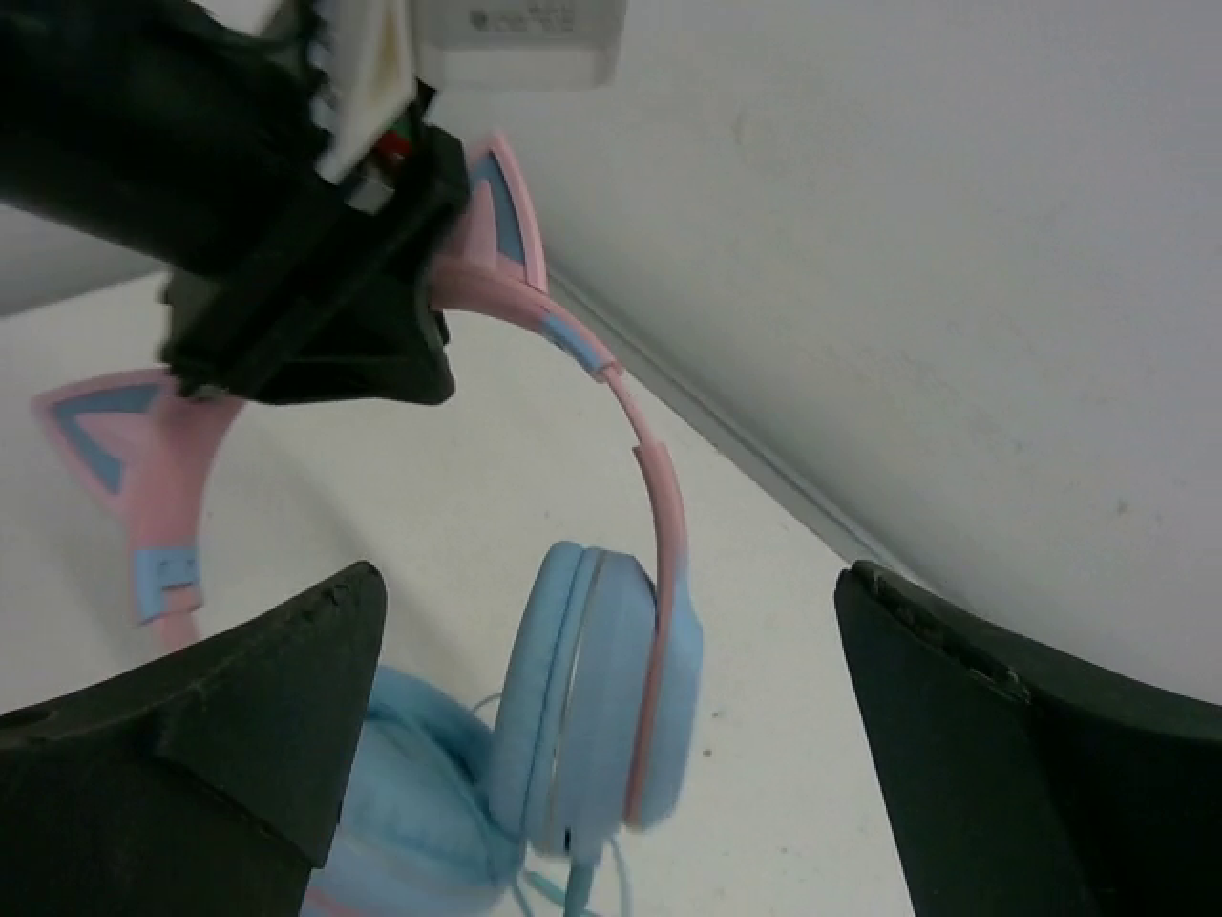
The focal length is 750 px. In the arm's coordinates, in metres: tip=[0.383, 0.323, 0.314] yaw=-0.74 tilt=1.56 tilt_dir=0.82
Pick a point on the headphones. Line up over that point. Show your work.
Headphones: pixel (611, 707)
Where the gripper would land: (550, 716)
Offset right in the image ~ 0.016 m
Offset up in the image ~ 0.004 m
Image right, in the arm's axes = (cos(yaw), sin(yaw)) = (cos(-0.74), sin(-0.74)) = (0.738, -0.674)
Image up, in the arm's axes = (-sin(yaw), cos(yaw)) = (0.674, 0.738)
Move = offset right * image right + offset up * image up = 0.016 * (0.738, -0.674) + 0.004 * (0.674, 0.738) = (0.015, -0.008) m
New position = tip + move = (0.383, 0.323) + (0.015, -0.008) = (0.398, 0.315) m
Length of the move = sqrt(0.015**2 + (-0.008)**2) = 0.017 m
Lined up before the move (within 0.02 m)? 0.017 < 0.02, so yes
